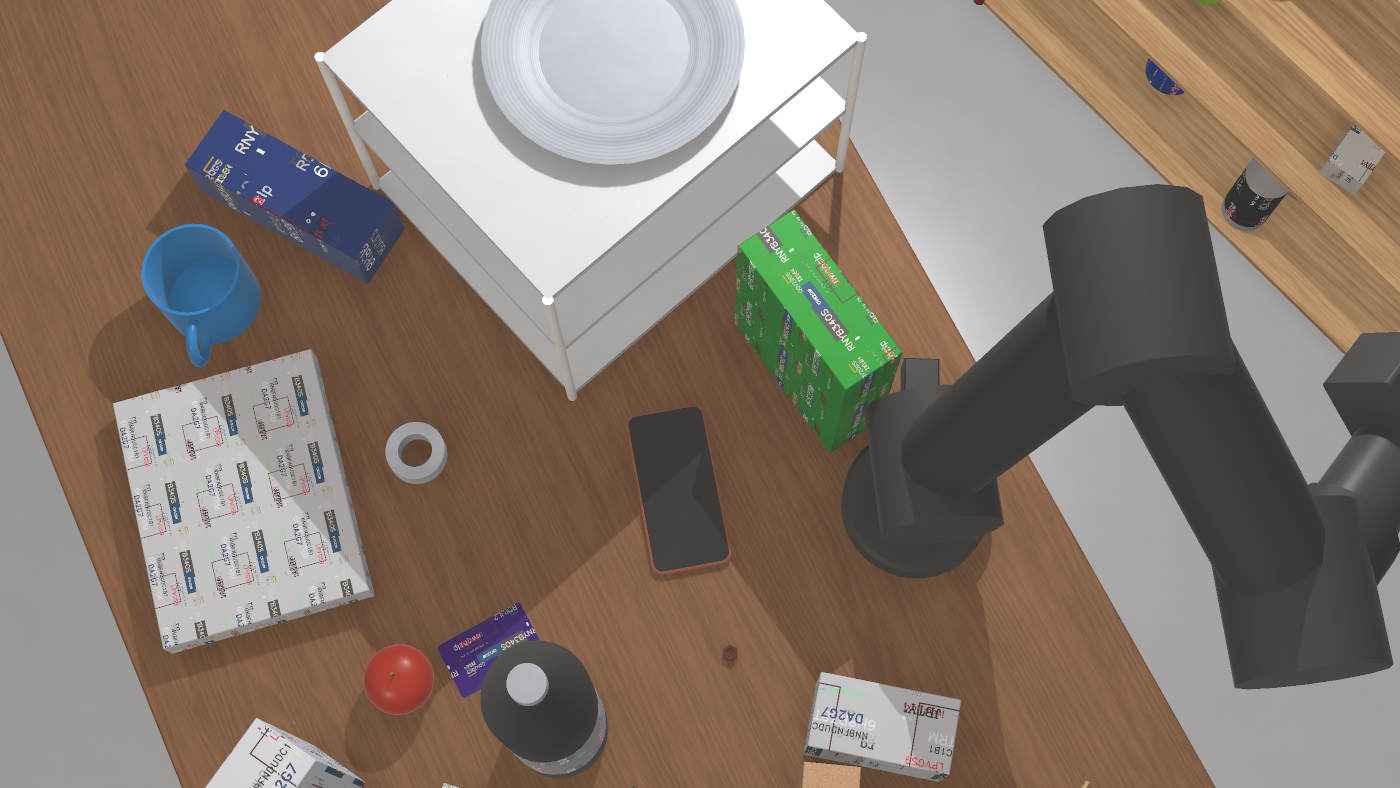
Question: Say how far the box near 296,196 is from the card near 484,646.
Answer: My estimate is 0.46 meters.

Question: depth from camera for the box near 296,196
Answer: Approximately 1.71 meters.

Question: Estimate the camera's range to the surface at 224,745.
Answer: 1.63 meters, roughly.

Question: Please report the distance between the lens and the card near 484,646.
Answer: The card near 484,646 sits about 1.65 meters away.

